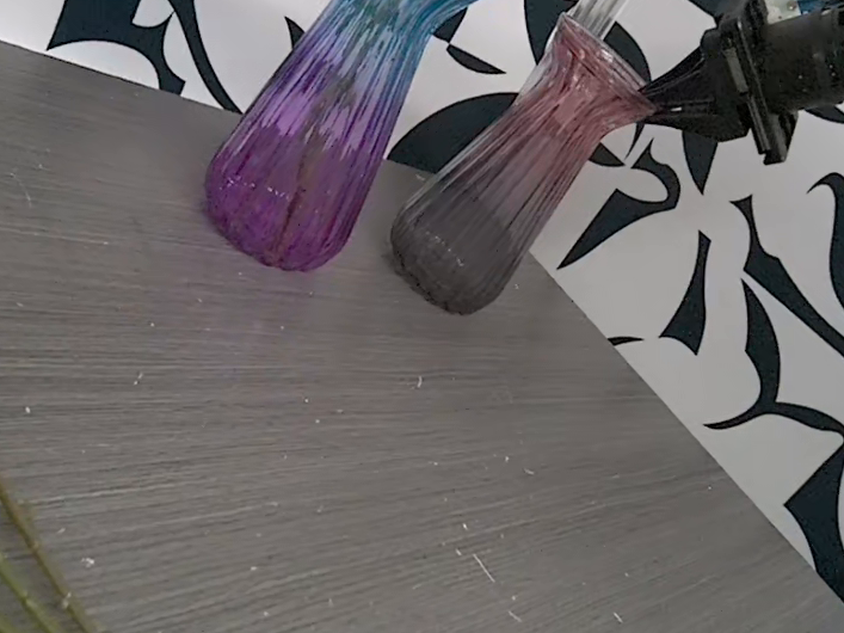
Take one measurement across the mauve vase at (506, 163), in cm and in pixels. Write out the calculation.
Actual size ≈ 8.1 cm
Opposite edges: (477, 138), (556, 205)
Apparent size = √((556 − 477)² + (205 − 138)²) = 104 px
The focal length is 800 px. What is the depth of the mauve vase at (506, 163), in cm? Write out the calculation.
Depth = focal length × actual size ÷ apparent size = 800 × 8.1 ÷ 104 = 62.3 cm
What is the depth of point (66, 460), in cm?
32.6
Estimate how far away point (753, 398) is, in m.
0.771
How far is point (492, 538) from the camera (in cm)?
44.7
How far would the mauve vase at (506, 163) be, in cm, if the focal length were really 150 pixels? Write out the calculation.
Depth = focal length × actual size ÷ apparent size = 150 × 8.1 ÷ 104 = 11.7 cm
